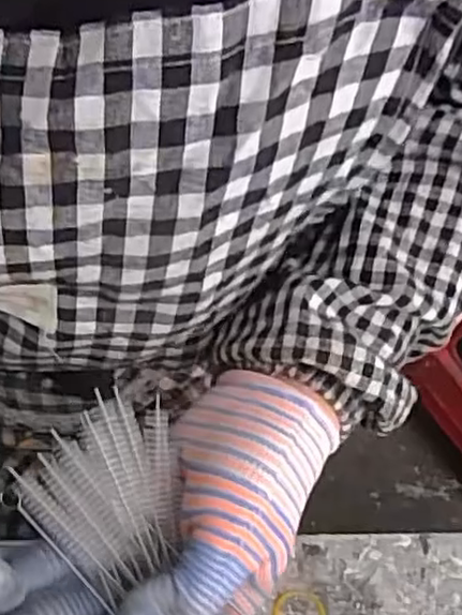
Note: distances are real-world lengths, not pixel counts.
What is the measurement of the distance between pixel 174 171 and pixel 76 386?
8.35 inches

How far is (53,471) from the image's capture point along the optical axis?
0.280 m

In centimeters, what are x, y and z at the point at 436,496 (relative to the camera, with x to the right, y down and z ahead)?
(33.4, 31.2, 113.9)

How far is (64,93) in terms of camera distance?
0.692 feet

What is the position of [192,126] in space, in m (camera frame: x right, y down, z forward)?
(-0.012, -0.049, 0.220)

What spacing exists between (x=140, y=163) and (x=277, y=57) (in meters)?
0.046

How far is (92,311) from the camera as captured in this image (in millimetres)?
287

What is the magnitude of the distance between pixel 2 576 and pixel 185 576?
0.068 meters

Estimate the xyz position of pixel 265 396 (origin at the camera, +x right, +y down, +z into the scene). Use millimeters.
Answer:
(14, 39, 294)

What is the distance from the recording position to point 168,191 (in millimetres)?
230

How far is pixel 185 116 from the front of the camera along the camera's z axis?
0.217 m

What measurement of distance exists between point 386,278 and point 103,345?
0.126 metres

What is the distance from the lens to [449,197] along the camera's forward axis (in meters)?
0.340

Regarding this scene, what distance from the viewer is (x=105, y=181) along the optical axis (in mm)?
222

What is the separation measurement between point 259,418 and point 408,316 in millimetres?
84

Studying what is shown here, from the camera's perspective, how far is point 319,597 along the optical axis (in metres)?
0.370

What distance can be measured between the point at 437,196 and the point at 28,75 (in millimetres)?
197

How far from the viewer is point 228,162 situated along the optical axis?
0.737 feet
